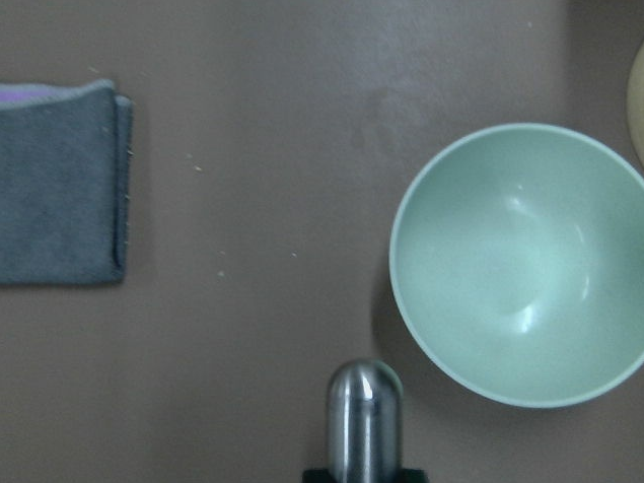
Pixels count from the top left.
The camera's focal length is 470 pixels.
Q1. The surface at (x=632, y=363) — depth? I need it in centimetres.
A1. approx. 21.4 centimetres

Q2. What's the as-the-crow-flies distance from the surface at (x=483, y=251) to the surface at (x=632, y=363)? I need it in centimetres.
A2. approx. 9.1 centimetres

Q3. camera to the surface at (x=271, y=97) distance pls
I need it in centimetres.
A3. approx. 29.9 centimetres

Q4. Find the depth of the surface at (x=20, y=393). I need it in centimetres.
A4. approx. 28.9 centimetres

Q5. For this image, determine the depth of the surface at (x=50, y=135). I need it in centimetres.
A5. approx. 29.6 centimetres

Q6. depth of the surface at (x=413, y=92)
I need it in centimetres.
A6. approx. 29.3 centimetres

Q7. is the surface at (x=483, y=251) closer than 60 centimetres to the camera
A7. yes

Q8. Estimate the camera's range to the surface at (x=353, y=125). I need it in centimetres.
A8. approx. 29.3 centimetres

